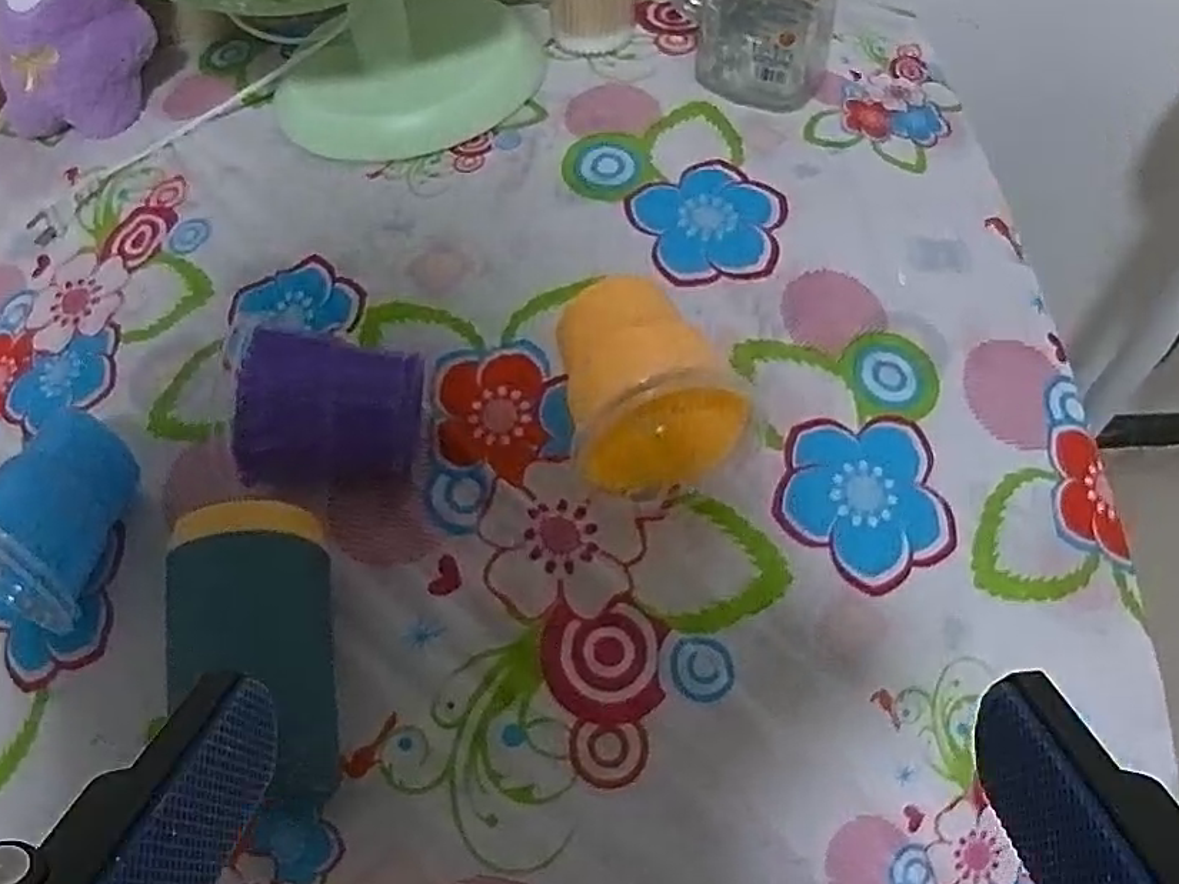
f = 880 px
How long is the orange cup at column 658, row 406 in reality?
9.0 centimeters
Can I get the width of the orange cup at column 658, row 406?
6.4 centimeters
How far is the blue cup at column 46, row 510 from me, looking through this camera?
30.7 centimeters
